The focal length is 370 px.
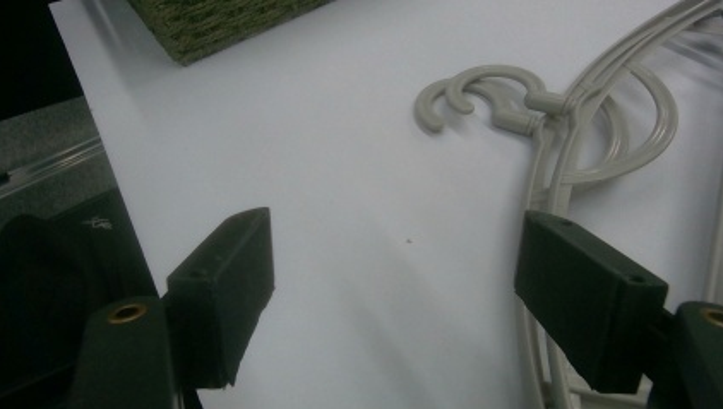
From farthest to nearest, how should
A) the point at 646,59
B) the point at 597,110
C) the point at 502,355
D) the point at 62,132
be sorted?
the point at 62,132 > the point at 646,59 > the point at 597,110 > the point at 502,355

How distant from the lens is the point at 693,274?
186 millimetres

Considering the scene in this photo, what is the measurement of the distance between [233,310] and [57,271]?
0.907ft

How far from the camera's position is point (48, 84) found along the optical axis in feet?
3.808

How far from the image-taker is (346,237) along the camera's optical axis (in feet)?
0.696

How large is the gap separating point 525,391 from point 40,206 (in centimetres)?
136.1

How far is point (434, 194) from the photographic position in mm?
225

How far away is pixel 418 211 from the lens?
0.219m

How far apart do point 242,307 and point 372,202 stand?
0.150 meters

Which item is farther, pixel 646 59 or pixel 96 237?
pixel 96 237

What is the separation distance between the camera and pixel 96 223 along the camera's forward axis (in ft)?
1.075

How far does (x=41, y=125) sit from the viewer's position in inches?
49.57

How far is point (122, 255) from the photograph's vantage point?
0.944 ft

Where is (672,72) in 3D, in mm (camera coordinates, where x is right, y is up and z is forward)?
(228, 97, 272)

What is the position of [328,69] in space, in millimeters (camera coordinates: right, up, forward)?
(-27, 110, 302)

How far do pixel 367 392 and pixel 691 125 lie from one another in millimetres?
263
